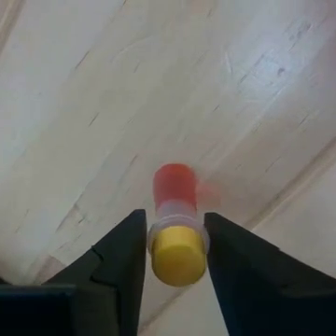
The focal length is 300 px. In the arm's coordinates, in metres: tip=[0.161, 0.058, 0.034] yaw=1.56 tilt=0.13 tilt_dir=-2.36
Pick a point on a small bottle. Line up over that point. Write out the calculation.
Small bottle: pixel (175, 224)
Spot straight below the gripper: (176, 223)
Error right in the image: about 0.000 m
Error up in the image: about 0.008 m
Image right, in the arm's axes = (cos(yaw), sin(yaw)) = (cos(1.56), sin(1.56)) = (0.011, 1.000)
Image up, in the arm's axes = (-sin(yaw), cos(yaw)) = (-1.000, 0.011)
Move = error right * image right + error up * image up = 0.000 * (0.011, 1.000) + 0.008 * (-1.000, 0.011) = (-0.008, 0.000) m
New position = tip + move = (0.161, 0.058) + (-0.008, 0.000) = (0.153, 0.058) m
Distance to move = sqrt((-0.008)^2 + 0.000^2) = 0.008 m
Lined up before the move (within 0.02 m)? 0.008 < 0.02, so yes
